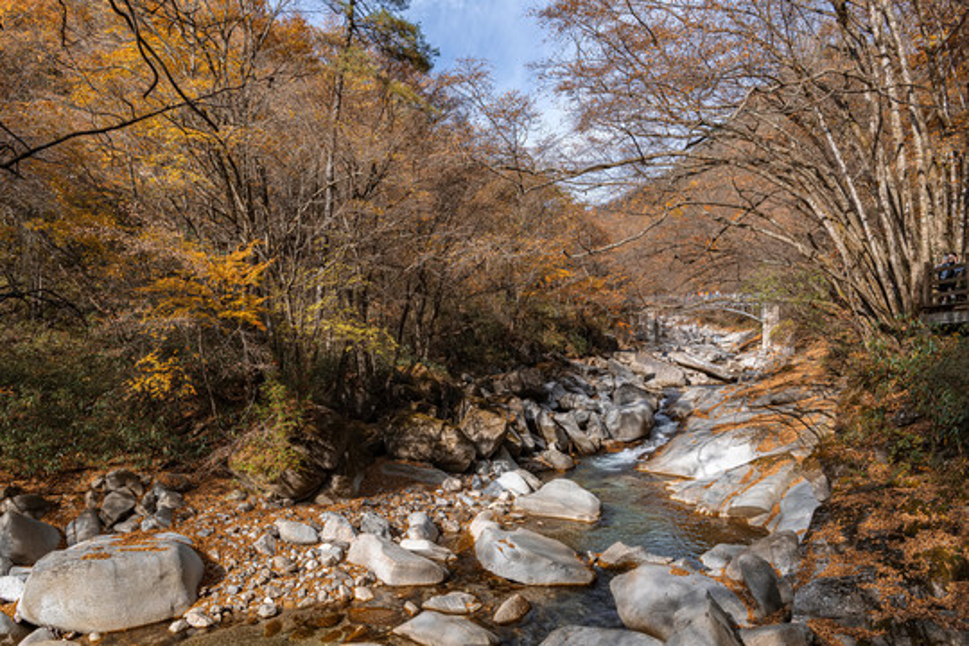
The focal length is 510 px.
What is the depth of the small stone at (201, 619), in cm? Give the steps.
Endpoints: (184, 618), (213, 618)
Physical size ~ 29.6 cm
Size in pixels = 213 - 184 = 29 px
Distance = focal length * physical size / size in pixels = 510 * 29.6 / 29 = 520.6 cm
